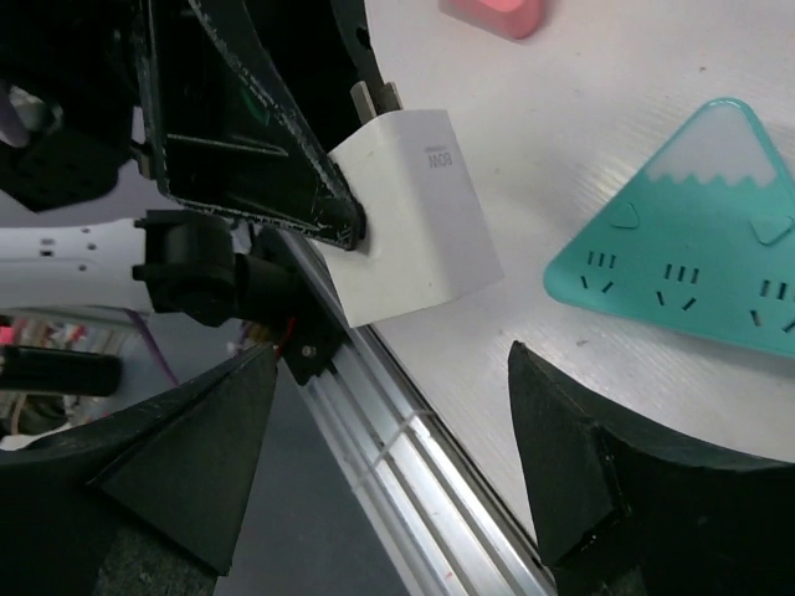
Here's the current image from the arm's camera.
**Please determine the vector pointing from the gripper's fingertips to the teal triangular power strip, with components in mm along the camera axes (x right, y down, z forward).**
(146, -39, 92)

